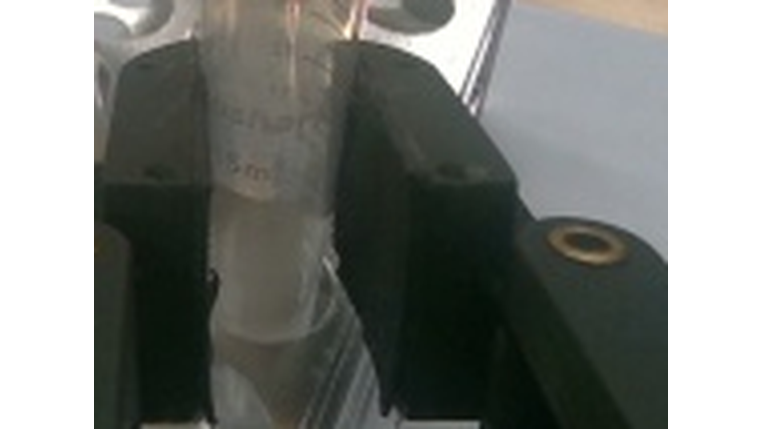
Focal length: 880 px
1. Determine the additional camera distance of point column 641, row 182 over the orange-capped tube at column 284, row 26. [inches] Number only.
6.9
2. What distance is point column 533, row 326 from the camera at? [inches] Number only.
2.9
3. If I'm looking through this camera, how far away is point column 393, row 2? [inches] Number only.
6.5
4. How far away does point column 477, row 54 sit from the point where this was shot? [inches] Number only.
6.3
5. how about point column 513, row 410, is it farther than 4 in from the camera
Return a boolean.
false
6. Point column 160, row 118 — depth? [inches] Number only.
3.3
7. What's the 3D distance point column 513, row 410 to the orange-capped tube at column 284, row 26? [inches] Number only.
1.5
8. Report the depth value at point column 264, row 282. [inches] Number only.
3.9
